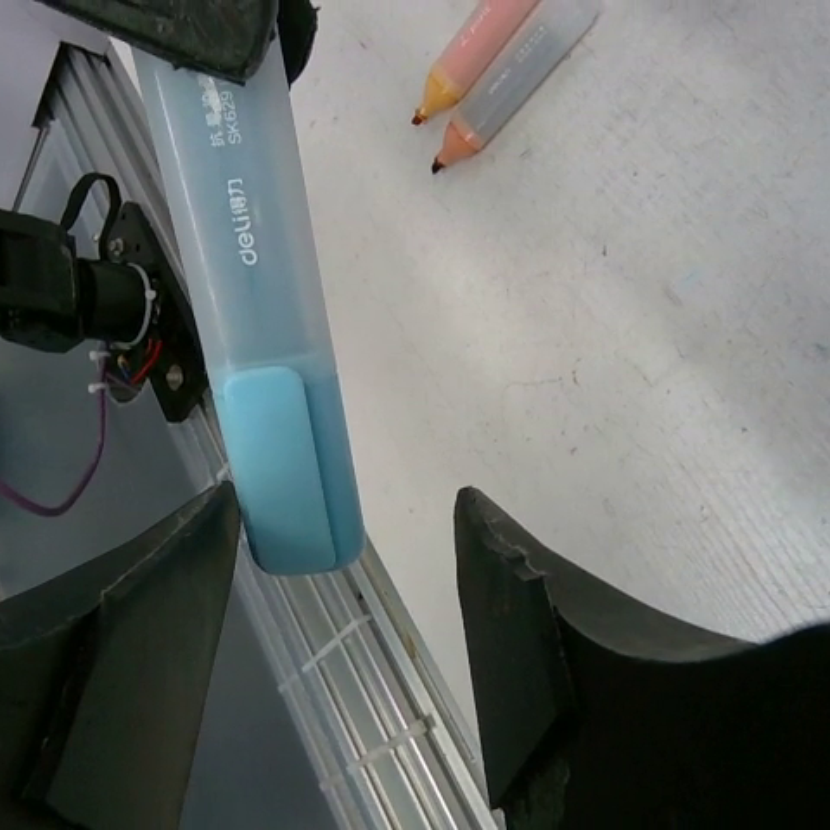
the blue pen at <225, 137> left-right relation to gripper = left
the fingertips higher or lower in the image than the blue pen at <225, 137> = lower
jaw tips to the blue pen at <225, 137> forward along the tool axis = 21 millimetres
